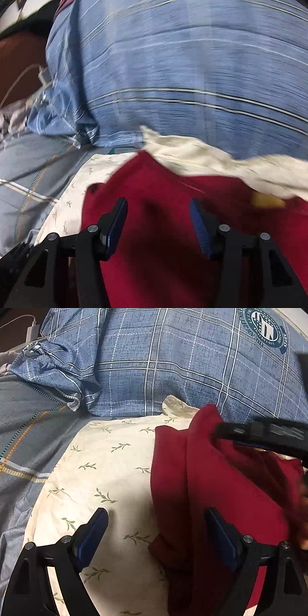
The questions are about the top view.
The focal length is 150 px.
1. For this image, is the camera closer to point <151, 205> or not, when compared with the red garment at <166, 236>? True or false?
false
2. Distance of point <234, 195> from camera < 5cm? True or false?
false
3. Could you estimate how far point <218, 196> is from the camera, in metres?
0.132m
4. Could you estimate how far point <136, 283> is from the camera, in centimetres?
8.2cm
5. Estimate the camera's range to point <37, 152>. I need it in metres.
0.259m
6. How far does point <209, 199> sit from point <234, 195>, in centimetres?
3.0cm
